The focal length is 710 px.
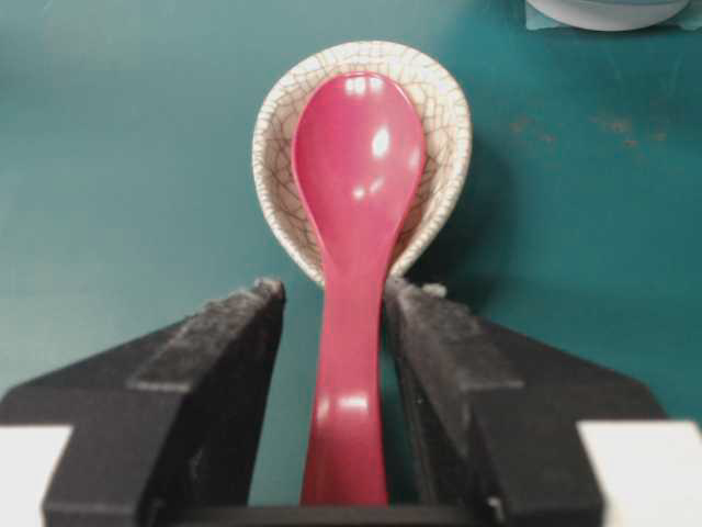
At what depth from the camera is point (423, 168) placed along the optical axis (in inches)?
7.97

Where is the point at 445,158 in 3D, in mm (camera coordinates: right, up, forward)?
(28, 33, 202)

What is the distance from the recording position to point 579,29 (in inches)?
10.21

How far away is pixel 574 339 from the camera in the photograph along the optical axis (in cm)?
19.4

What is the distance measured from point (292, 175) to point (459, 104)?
0.053 metres

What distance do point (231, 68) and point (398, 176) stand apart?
10.2cm

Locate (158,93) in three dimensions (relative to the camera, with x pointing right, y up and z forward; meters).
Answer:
(-0.070, 0.067, 0.265)

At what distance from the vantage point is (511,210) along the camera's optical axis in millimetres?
220

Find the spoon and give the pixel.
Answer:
[358,286]

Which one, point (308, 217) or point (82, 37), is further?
point (82, 37)

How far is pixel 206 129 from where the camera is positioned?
0.829 feet

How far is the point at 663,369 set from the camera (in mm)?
187

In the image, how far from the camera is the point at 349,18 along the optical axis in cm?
27.7

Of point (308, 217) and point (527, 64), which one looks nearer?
point (308, 217)

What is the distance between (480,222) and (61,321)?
130mm

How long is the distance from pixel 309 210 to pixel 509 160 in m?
0.073

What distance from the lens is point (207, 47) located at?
0.277 m
